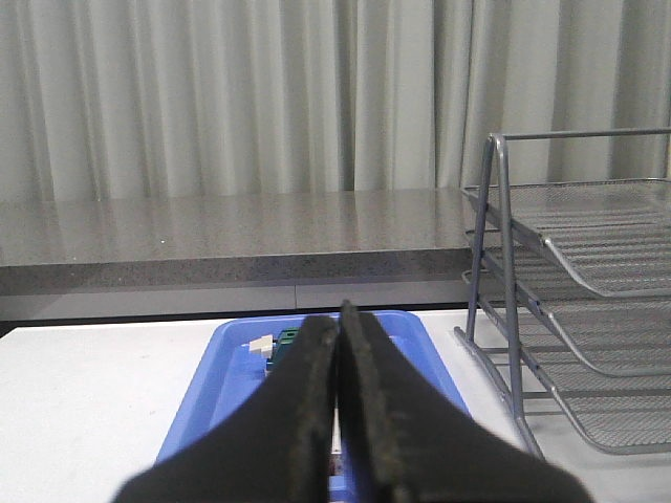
distance from camera to the point at (125, 78)? Use m. Digits only. -> 1.29
So how far is the point at (276, 373) from the point at (109, 199)? Use m. Digits only. -> 1.37
The point at (194, 35) — depth? Use m. Digits only. -> 1.25
Depth of the point at (276, 373) from the viewer? Use m. Digits only. -> 0.09
